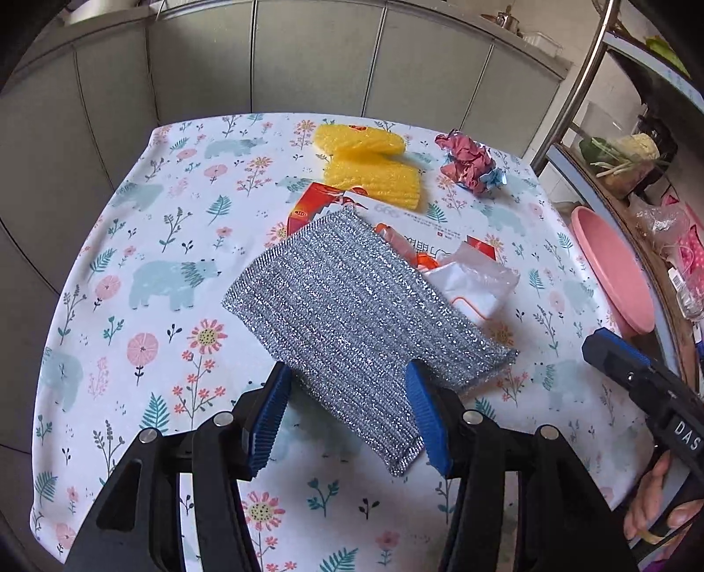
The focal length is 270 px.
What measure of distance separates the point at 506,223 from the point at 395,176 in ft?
0.409

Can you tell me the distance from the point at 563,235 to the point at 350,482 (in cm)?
32.7

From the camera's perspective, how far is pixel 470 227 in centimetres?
21.5

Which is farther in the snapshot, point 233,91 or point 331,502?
point 233,91

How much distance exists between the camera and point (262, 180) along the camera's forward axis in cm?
20.2

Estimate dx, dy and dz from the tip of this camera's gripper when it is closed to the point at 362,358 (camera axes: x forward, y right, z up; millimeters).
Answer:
(-10, 6, 8)

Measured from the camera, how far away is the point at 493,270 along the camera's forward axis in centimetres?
12.0

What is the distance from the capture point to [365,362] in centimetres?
12.0

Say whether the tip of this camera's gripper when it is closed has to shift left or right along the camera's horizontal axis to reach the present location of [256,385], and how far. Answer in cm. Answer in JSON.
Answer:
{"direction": "left", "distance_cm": 4.6}

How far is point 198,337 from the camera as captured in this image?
0.129 metres

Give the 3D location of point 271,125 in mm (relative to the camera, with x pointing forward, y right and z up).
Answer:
(247, -86, 192)

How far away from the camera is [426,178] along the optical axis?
0.242m

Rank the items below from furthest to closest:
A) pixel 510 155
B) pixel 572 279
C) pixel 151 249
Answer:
1. pixel 510 155
2. pixel 572 279
3. pixel 151 249

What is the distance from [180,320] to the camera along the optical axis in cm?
13.2

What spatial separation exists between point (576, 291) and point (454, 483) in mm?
224

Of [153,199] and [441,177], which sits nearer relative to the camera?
[153,199]

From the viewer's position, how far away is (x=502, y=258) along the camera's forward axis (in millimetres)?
203

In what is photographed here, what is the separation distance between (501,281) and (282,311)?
106 millimetres

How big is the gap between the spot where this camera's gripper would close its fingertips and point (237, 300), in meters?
0.068

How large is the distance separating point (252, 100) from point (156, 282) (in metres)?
0.905

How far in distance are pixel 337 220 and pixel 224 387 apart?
0.336 feet

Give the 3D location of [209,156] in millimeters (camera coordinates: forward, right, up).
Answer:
(215, -139, 140)

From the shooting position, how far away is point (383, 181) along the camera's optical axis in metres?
0.200

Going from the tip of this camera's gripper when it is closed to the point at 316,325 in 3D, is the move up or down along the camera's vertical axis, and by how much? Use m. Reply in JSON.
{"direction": "up", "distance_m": 0.022}

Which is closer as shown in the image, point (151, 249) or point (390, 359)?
point (390, 359)

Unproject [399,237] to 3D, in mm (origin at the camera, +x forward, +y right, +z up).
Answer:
(140, 26, 32)

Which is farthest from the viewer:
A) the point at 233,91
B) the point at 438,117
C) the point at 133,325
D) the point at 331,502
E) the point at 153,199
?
the point at 438,117
